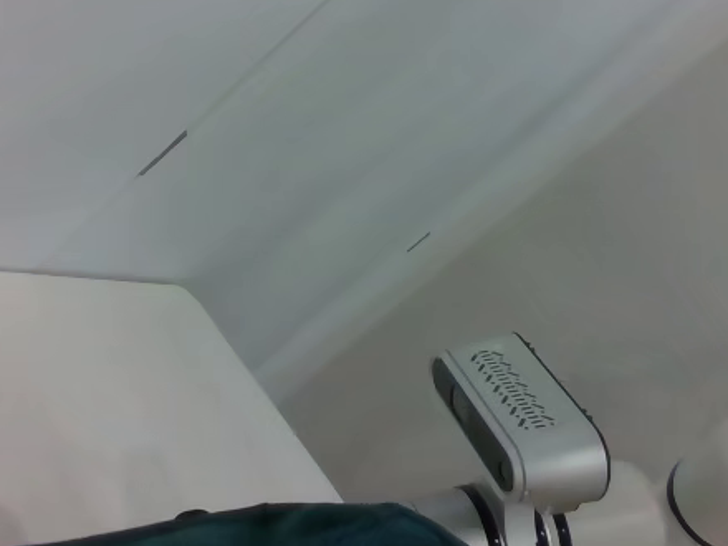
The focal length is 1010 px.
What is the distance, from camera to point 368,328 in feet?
5.19

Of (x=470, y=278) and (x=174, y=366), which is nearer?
(x=174, y=366)

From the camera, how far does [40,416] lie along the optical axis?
1.912 feet

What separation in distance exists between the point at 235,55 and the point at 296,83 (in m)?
0.09

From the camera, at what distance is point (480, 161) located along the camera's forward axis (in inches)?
45.63

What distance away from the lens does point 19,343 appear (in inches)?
24.17

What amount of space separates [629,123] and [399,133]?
711 millimetres

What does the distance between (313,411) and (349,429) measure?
0.07 metres

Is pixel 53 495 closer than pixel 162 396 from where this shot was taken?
Yes

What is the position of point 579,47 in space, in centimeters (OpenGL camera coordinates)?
(21.7, 22.8, -102.3)

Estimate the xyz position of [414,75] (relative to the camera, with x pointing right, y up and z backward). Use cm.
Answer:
(4.0, 15.9, -80.5)

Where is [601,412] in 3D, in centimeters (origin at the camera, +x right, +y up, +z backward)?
(36.1, -21.3, -155.4)

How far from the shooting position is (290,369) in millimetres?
1478

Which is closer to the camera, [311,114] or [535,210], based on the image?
[311,114]

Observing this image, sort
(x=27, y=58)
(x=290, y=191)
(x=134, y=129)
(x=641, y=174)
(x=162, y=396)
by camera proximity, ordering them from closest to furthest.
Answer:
(x=27, y=58) < (x=134, y=129) < (x=162, y=396) < (x=290, y=191) < (x=641, y=174)

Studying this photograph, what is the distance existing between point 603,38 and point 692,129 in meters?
0.50

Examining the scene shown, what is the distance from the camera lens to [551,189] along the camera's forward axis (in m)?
1.54

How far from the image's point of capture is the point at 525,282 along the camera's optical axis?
1.56 m

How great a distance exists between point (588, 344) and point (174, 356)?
0.91 metres

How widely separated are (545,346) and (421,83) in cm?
81.2

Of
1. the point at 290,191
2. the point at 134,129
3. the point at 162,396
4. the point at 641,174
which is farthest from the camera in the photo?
the point at 641,174

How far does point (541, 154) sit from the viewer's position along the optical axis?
52.57 inches

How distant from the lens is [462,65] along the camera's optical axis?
0.85 meters
